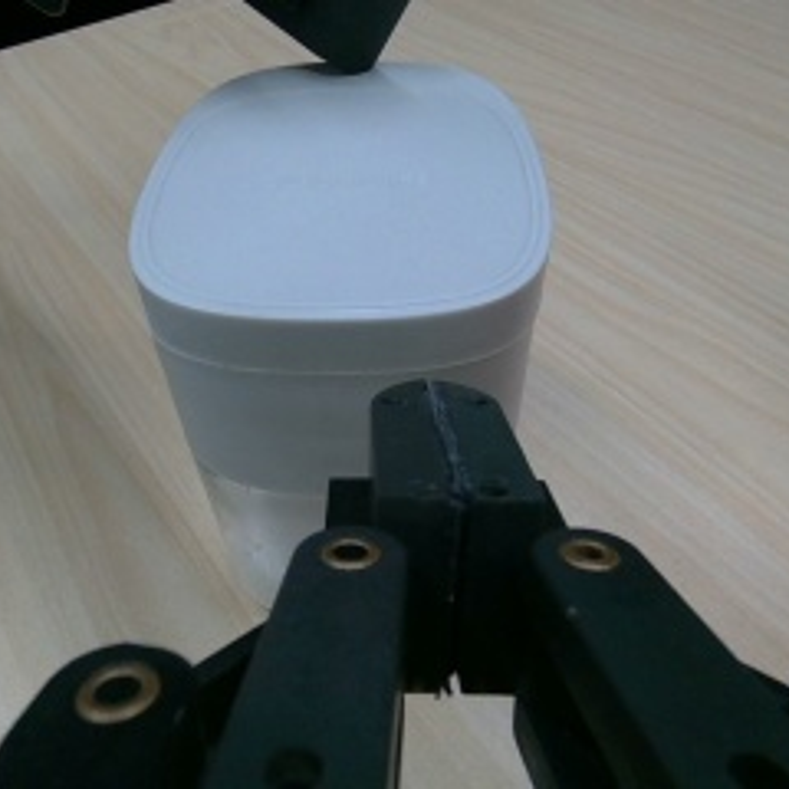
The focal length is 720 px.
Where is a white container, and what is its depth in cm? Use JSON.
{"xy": [340, 228], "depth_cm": 12.6}
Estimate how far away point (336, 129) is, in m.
0.145
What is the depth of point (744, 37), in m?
0.433
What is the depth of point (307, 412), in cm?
11.0
